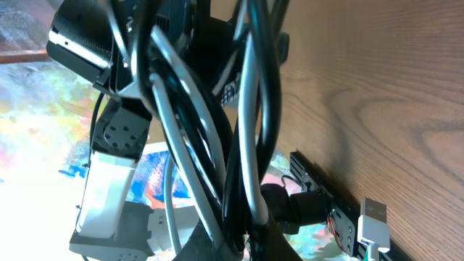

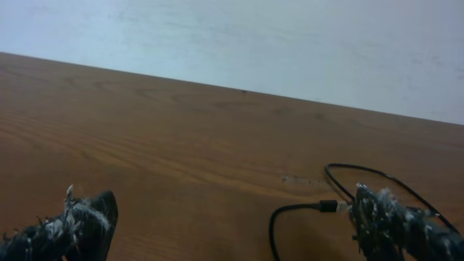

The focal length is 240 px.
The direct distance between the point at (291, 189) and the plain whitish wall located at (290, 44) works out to thirty-five centimetres.
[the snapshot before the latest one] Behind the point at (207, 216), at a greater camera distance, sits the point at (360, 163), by thirty centimetres.
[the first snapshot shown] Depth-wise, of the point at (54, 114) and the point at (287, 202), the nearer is the point at (287, 202).
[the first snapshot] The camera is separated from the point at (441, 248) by twenty-five centimetres.
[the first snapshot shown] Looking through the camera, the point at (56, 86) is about eighty-six centimetres away.
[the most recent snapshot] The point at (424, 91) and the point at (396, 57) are eleven centimetres apart.
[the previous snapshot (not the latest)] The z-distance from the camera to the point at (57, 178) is ninety-five centimetres.
